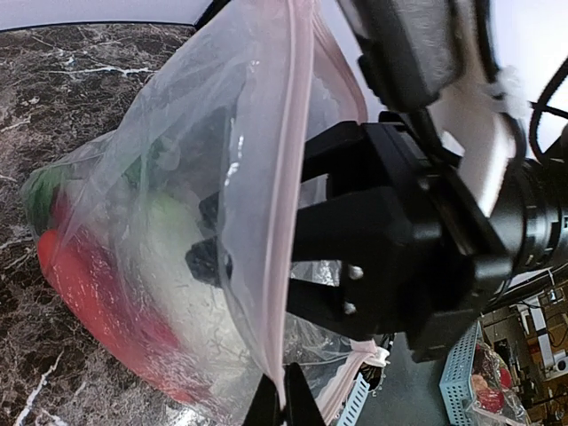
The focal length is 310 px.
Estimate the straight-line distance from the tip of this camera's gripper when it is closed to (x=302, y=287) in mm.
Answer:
39

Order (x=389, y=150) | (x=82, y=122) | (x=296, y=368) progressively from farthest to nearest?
(x=82, y=122)
(x=389, y=150)
(x=296, y=368)

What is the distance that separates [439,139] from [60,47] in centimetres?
53.1

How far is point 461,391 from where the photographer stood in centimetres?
54.9

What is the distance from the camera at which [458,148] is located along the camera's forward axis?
3.42 inches

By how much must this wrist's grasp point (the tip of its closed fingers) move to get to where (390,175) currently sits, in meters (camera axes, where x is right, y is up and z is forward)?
(0.035, 0.067, 0.002)

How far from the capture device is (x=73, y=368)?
0.702 feet

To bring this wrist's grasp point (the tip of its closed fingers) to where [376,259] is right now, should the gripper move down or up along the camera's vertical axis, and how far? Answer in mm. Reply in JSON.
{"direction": "up", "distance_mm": 41}

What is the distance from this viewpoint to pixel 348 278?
0.10m

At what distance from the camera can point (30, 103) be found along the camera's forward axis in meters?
0.29

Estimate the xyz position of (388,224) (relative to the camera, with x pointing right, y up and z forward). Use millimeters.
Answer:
(31, -3, 80)

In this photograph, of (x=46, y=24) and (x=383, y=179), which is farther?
(x=46, y=24)

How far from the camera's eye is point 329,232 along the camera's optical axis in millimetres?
88

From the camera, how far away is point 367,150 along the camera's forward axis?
11.5 cm

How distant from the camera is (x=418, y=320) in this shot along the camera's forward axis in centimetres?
8.7

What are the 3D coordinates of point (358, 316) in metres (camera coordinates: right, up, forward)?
(0.030, -0.037, 0.105)

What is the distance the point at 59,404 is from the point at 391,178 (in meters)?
0.31

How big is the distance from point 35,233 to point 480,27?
1.147 feet

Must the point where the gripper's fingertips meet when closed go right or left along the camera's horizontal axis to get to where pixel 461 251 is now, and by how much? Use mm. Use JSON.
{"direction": "right", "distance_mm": 48}

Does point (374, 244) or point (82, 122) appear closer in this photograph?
point (374, 244)

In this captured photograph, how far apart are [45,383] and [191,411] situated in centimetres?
15.2

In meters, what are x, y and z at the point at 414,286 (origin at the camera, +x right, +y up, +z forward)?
(0.043, -0.023, 0.087)

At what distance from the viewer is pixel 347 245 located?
8.5 cm

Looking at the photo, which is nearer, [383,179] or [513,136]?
[513,136]

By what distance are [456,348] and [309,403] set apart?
0.85 m

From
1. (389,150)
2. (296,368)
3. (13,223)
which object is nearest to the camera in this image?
(296,368)

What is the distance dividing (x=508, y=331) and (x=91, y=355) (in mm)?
4514
